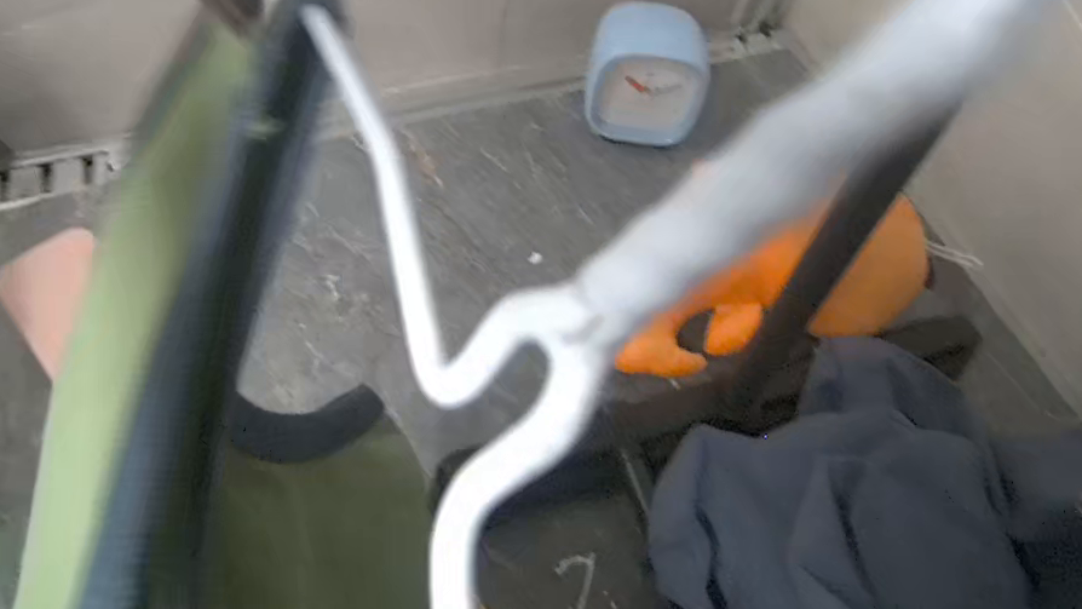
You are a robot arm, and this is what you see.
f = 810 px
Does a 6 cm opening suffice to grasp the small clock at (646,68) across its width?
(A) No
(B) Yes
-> (A)
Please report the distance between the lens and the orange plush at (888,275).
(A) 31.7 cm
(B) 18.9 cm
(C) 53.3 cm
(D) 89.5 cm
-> (C)
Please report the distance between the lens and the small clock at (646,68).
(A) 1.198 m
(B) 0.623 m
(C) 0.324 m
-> (B)
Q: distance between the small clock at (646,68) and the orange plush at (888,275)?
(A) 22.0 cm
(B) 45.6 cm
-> (A)
